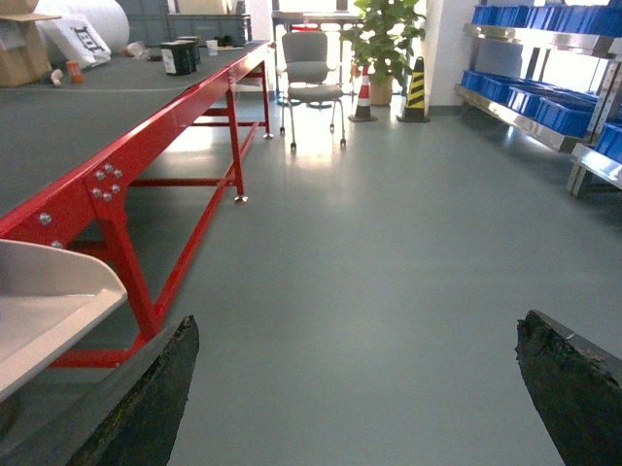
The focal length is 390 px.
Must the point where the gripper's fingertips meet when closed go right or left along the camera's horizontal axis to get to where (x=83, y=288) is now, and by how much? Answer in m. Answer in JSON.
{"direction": "left", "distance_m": 0.193}

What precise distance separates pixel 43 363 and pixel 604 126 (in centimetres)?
266.1

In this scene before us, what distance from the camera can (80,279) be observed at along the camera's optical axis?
0.995 ft

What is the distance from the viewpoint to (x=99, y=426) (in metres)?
0.064

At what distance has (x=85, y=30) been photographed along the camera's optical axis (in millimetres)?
1947

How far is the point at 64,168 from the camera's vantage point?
2.691 ft

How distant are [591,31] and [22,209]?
9.253 ft

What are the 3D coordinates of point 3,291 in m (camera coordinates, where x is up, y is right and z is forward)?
(-0.040, -0.244, 0.300)

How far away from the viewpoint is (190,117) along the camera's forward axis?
4.489 feet

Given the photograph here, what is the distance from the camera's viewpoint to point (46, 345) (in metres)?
0.243

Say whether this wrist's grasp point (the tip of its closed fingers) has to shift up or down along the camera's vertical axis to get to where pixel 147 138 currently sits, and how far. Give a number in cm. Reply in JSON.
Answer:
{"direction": "up", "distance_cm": 30.0}

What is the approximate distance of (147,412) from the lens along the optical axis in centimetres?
7.6

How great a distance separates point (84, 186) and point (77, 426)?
0.856m

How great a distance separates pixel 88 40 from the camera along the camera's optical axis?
194.4 cm

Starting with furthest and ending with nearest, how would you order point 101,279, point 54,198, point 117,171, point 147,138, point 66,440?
point 147,138
point 117,171
point 54,198
point 101,279
point 66,440

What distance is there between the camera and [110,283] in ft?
0.996

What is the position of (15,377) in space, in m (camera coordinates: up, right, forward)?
(-0.077, -0.171, 0.219)

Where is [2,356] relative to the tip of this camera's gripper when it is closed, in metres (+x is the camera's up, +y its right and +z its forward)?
(-0.051, -0.210, 0.145)

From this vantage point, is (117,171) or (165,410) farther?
(117,171)

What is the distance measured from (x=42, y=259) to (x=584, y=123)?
9.673ft

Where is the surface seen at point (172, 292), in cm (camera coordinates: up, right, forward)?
(-19.7, -55.3, 147.7)

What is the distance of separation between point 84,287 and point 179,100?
1189mm

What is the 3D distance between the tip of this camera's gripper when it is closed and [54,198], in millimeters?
788

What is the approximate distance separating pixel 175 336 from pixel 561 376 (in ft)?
0.273

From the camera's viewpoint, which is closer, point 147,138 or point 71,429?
point 71,429

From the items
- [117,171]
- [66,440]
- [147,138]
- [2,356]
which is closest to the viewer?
[66,440]

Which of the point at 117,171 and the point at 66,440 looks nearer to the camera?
the point at 66,440
